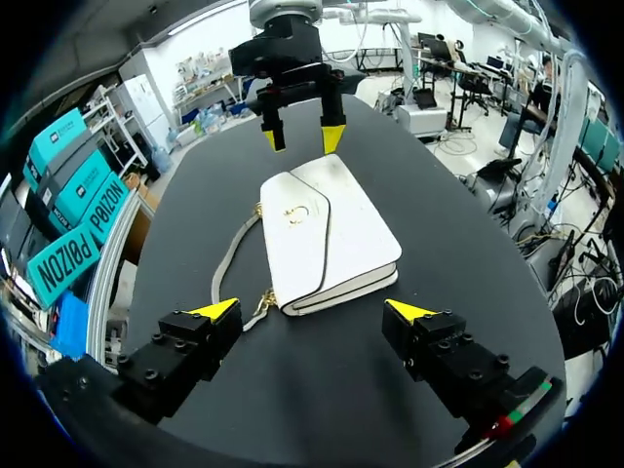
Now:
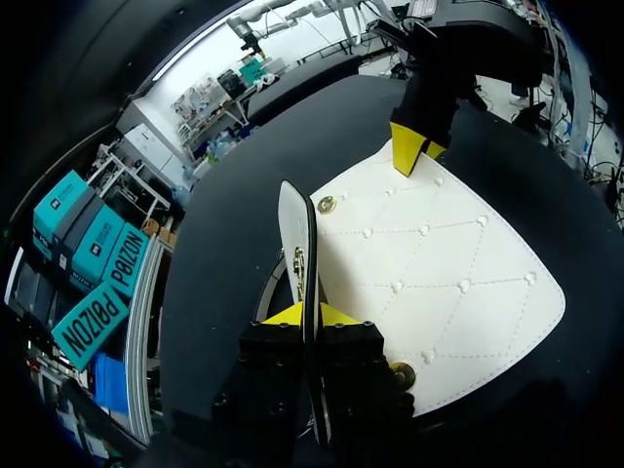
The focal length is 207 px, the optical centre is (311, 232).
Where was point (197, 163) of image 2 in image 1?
[183, 128]
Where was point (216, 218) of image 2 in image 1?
[204, 188]
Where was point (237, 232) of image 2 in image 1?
[220, 202]
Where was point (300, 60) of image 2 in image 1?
hidden
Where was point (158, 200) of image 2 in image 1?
[137, 155]
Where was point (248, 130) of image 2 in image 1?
[240, 108]
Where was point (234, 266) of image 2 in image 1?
[214, 226]
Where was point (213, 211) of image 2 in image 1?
[201, 180]
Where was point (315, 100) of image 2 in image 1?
[308, 109]
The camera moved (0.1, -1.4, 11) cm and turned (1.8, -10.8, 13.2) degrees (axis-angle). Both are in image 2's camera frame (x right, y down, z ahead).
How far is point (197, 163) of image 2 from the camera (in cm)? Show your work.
In image 1: (183, 128)
Lens distortion: too large to triangulate
Estimated depth ≈ 388.1 cm
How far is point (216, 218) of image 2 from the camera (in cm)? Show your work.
In image 1: (204, 188)
Lens distortion: too large to triangulate
Estimated depth ≈ 39.4 cm
